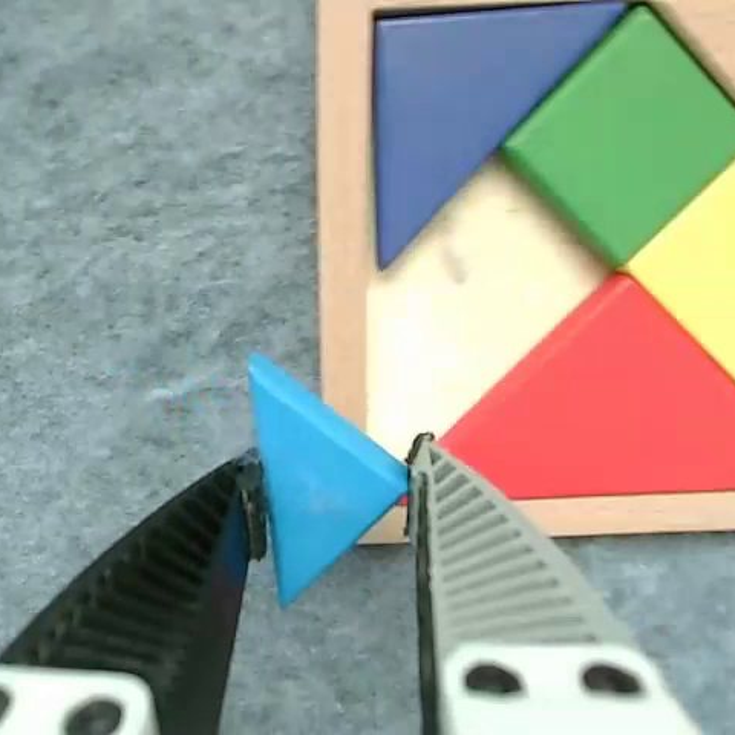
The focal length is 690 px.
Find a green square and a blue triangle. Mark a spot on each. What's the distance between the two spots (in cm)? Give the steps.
Green square: at (634, 133), depth ≈ 13.5 cm
Blue triangle: at (460, 77), depth ≈ 13.5 cm
Offset in the image plane ≈ 3.6 cm
Depth offset = 13.5 − 13.5 = 0.0 cm
Straight-line distance = √(offset in the image plane² + depth offset²) = √(3.6² + 0.0²) = 3.6 cm
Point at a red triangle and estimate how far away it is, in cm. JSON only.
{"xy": [617, 406], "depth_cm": 14.7}
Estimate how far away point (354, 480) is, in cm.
12.5
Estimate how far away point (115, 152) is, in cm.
14.7
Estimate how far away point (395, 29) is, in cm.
13.3
